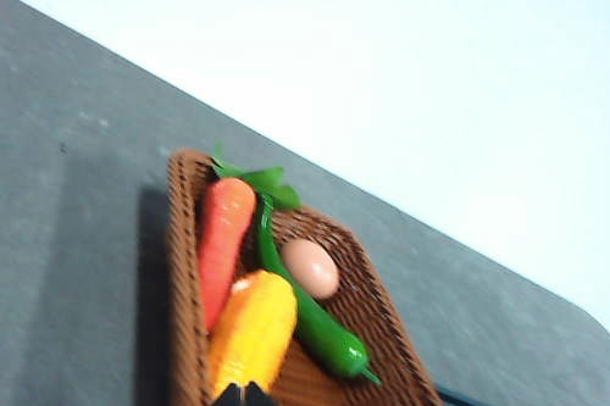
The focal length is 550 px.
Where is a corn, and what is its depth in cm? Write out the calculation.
Pixel: (253, 331)
Edges: (215, 327), (284, 352)
Span in the image = sqrt((284 - 215)**2 + (352 - 327)**2) = 73 px
Real span ~ 4.4 cm
Distance from the camera = focal length * real span / span in the image = 550 * 4.4 / 73 = 33.2 cm
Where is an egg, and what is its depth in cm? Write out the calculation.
Pixel: (310, 267)
Edges: (290, 241), (334, 292)
Span in the image = sqrt((334 - 290)**2 + (292 - 241)**2) = 67 px
Real span ~ 5.7 cm
Distance from the camera = focal length * real span / span in the image = 550 * 5.7 / 67 = 46.8 cm
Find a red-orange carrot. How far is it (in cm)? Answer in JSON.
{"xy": [222, 246], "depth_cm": 38.6}
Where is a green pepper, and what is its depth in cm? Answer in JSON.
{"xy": [315, 323], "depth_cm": 40.9}
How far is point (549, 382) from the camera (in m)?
0.711
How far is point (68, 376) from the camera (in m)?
0.299
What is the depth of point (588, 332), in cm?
102.0
